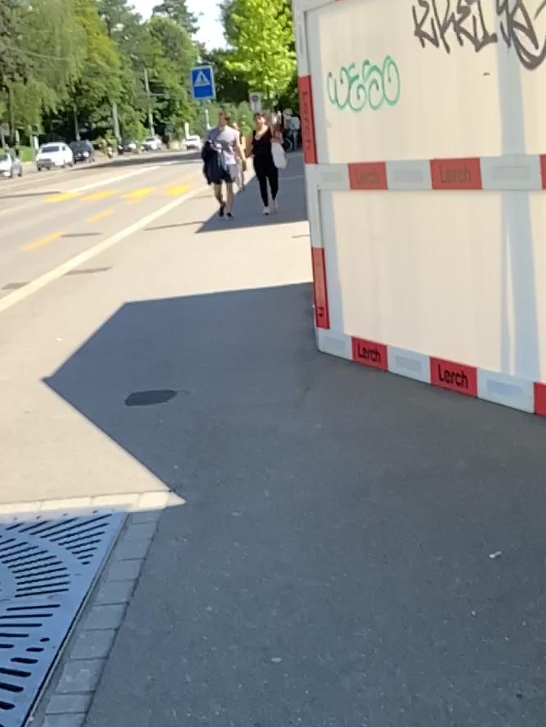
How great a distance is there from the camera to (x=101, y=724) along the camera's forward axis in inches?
124

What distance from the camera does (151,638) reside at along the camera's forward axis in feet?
12.0

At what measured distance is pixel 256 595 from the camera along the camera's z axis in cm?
391

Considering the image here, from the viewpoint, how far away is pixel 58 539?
4.77 metres

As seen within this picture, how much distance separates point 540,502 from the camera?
449 cm
